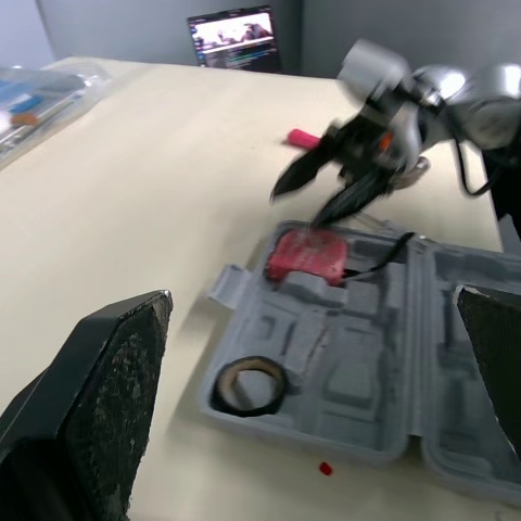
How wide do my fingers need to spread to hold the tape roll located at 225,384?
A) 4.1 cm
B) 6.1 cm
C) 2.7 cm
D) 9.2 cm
A
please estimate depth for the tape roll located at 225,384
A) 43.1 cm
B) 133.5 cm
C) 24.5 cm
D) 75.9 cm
C
